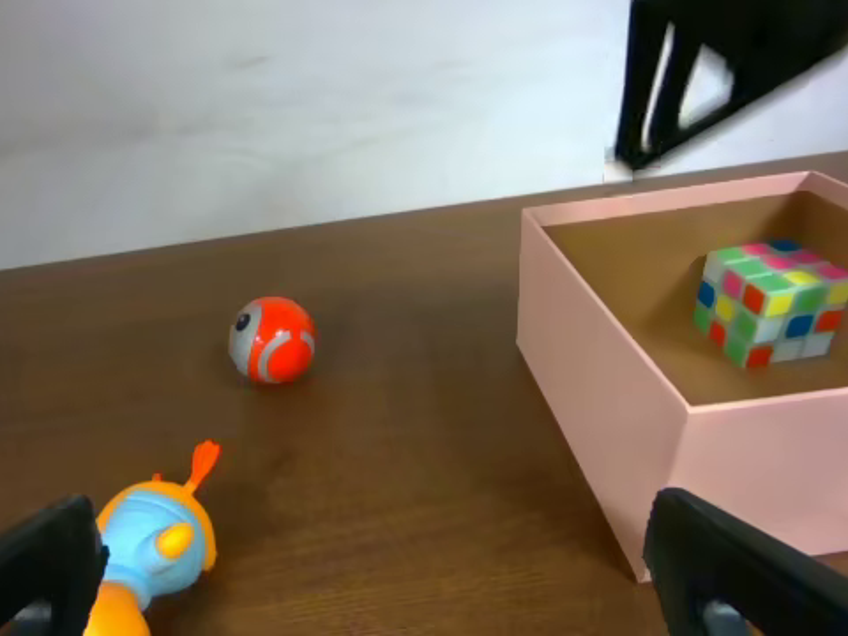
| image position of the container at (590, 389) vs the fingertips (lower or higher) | higher |
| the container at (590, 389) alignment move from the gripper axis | 10.5 cm right, 8.5 cm down |
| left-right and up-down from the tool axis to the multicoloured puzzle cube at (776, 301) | 23.0 cm right, 6.4 cm down |
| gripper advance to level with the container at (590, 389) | 17.2 cm |
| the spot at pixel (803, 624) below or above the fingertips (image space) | below |
